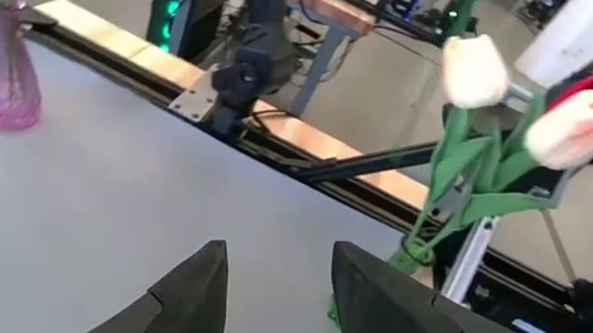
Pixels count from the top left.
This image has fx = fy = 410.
to reach the broad green leaf @ [512, 145] do the jaws go right? -> yes
What depth would a depth sensor at the camera report for the broad green leaf @ [512, 145], in centimetres? No need to be exact. -> 27 centimeters
